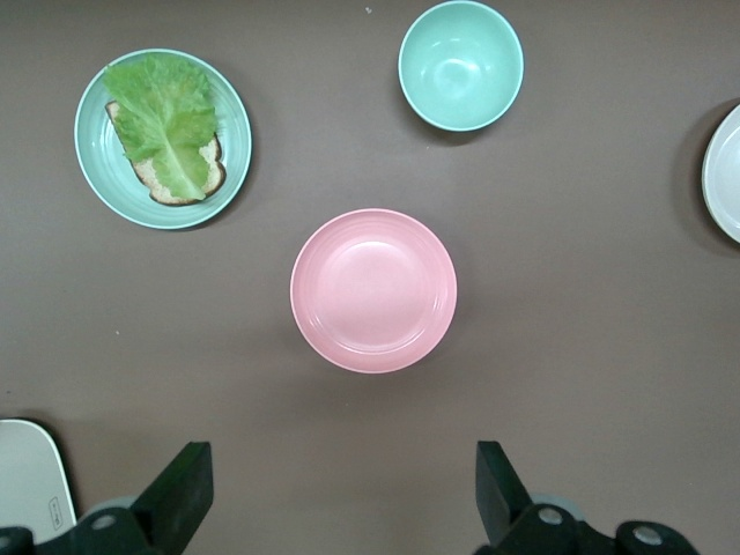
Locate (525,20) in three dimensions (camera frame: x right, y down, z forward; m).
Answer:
(0.179, -0.308, 0.522)

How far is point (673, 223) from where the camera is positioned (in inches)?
21.83

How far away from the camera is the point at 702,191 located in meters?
0.55

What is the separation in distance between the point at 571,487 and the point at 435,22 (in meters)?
0.60

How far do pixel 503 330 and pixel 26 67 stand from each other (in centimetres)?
64.8

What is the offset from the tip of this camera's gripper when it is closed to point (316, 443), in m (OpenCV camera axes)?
(-0.064, 0.146, 0.415)

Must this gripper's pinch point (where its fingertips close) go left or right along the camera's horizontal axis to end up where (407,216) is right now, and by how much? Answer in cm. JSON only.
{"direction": "right", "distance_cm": 5.0}

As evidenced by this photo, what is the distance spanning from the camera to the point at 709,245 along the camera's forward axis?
55.9cm

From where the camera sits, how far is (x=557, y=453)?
1.928 ft

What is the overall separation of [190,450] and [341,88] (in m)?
0.48

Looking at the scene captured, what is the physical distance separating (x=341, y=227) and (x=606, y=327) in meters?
0.36

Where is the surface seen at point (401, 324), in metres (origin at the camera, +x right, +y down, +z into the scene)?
(0.035, 0.052, 0.561)

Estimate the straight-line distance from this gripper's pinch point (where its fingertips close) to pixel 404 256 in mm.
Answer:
400

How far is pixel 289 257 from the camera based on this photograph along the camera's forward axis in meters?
0.55

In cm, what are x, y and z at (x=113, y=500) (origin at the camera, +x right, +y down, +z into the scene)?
(-34.1, 28.6, 58.3)

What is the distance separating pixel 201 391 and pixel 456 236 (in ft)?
1.23

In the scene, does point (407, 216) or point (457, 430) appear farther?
point (457, 430)

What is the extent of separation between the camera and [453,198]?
0.55 metres

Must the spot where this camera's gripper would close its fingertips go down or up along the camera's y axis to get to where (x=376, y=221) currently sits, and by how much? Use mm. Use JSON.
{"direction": "up", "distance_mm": 135}

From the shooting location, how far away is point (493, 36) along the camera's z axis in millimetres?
492

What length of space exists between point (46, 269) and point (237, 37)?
0.36 m

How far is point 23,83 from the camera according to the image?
518 millimetres

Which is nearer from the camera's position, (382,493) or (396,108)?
(396,108)

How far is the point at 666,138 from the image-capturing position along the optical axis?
0.54 meters
